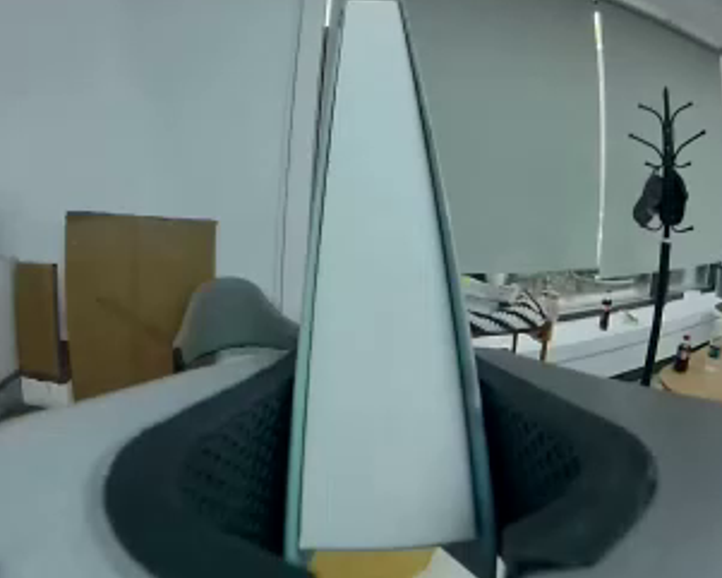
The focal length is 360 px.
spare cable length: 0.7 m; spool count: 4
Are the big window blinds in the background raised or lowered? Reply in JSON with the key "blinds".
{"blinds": "lowered"}
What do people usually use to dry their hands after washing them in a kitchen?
A towel
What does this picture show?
A gripper's two dark fingers hold a thick, pale-paged object like a book in a room with a coat stand, a grey chair, cardboard and window blinds.
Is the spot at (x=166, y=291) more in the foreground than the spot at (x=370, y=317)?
No
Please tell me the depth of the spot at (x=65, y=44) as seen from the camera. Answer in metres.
1.04 metres
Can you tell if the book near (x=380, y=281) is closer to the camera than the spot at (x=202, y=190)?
Yes
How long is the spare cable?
0.7 m
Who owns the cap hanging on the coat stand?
I can't tell from the photo who owns it.
